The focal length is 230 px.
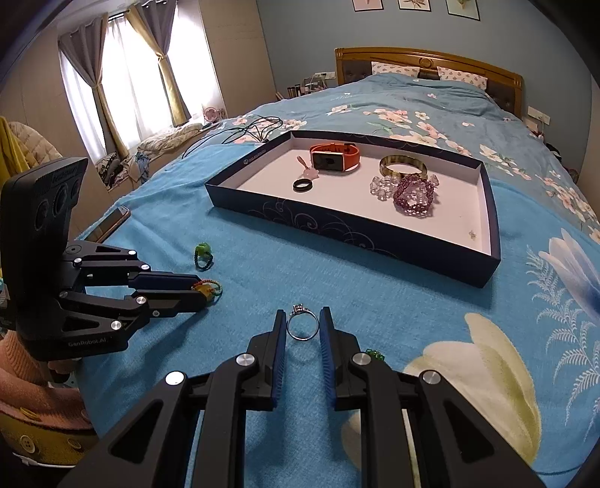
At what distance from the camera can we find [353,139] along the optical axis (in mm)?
293

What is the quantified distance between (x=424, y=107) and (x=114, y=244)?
1.171m

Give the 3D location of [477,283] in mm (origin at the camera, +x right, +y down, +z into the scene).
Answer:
(130, 18, 133)

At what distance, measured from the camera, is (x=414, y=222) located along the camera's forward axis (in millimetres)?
191

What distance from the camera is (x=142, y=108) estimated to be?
5.029ft

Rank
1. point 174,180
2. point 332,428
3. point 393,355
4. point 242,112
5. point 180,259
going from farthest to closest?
1. point 242,112
2. point 174,180
3. point 180,259
4. point 393,355
5. point 332,428

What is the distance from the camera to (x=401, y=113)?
0.618 meters

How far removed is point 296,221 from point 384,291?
0.097 m

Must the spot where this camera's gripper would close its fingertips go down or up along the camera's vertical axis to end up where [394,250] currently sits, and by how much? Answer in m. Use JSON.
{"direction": "up", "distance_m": 0.044}

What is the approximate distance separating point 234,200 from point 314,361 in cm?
18.0

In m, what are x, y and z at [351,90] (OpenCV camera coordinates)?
(0.349, -1.175, 1.253)

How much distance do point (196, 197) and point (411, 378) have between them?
1.041ft

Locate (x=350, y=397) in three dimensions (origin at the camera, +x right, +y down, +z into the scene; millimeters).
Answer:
(16, 45, 66)

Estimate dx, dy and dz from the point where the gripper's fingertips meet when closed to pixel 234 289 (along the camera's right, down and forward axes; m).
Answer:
(-0.053, -0.014, 0.044)

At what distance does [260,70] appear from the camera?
2.030 m

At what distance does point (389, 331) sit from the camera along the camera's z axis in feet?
0.427

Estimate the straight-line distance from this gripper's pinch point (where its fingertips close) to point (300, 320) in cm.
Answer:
1.7

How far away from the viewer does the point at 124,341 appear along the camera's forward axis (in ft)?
0.330

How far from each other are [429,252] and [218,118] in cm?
267.8

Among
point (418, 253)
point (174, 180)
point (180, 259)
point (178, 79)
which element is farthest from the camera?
point (178, 79)

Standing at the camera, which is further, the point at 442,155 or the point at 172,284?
the point at 442,155

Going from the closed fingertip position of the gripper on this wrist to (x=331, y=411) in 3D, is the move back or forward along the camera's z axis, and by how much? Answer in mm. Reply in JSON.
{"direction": "back", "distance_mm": 25}

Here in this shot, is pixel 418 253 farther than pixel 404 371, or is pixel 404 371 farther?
pixel 418 253

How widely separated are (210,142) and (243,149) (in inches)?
22.34

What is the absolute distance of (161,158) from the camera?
1.676m

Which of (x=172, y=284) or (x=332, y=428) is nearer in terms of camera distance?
(x=332, y=428)

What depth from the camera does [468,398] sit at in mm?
87
